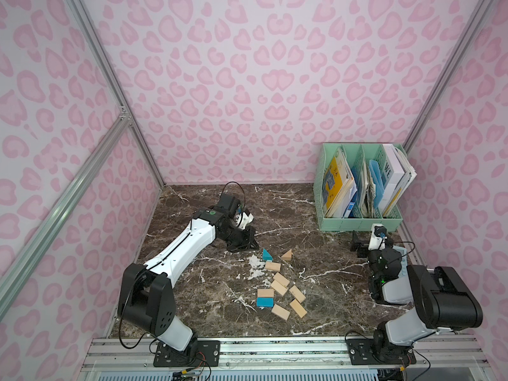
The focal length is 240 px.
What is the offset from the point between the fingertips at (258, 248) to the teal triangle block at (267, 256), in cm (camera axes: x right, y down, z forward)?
3.2, 5.7, 12.8
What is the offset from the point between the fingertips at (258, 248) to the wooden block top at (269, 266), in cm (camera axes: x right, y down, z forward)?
4.2, 9.3, 11.3
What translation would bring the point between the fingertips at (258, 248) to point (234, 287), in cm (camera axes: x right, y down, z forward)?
-9.2, 16.1, 6.7
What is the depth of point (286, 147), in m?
1.111
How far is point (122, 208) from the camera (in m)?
0.954
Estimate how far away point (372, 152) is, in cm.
103.8
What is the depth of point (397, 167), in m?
0.915
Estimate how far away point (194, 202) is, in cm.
117.0
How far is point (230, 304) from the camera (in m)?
0.851
